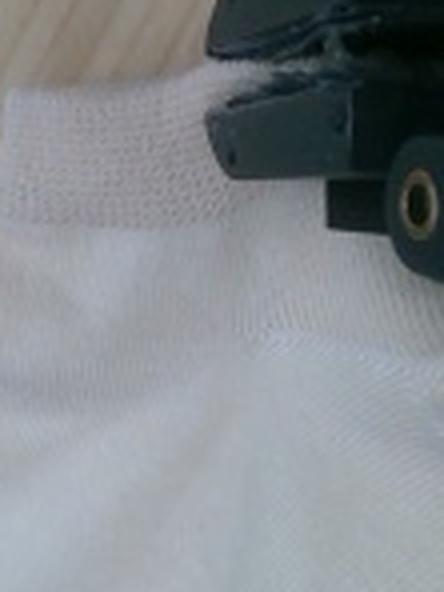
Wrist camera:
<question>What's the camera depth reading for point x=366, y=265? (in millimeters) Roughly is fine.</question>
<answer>97</answer>
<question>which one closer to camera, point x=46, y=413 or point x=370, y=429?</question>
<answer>point x=370, y=429</answer>
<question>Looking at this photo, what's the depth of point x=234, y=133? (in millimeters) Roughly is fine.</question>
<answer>92</answer>
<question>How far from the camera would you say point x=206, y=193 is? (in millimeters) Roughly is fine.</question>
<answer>104</answer>
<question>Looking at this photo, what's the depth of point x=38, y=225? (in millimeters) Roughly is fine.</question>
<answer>119</answer>
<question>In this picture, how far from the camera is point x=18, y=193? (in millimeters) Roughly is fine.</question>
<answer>119</answer>
